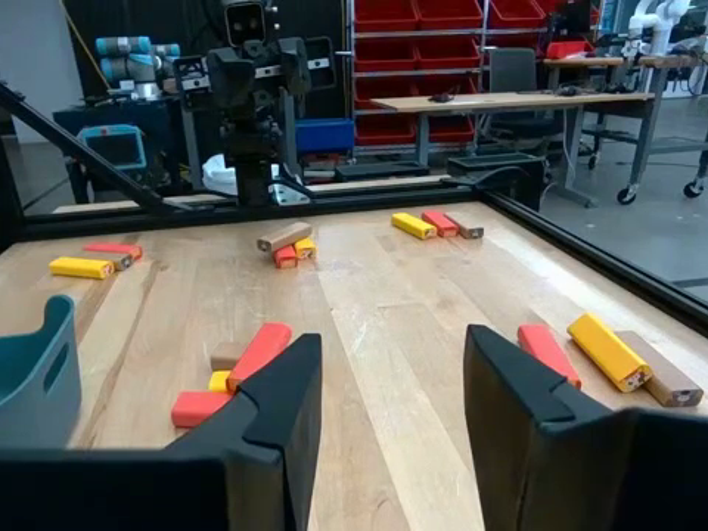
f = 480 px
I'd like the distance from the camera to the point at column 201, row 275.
Around 0.547 meters.
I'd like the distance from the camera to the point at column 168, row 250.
Around 0.617 meters.
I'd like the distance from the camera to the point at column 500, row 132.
Around 3.951 meters.
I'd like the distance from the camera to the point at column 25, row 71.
Around 4.475 meters.
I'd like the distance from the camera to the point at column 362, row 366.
Around 0.383 meters.
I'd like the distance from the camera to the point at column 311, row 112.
Around 4.320 meters.
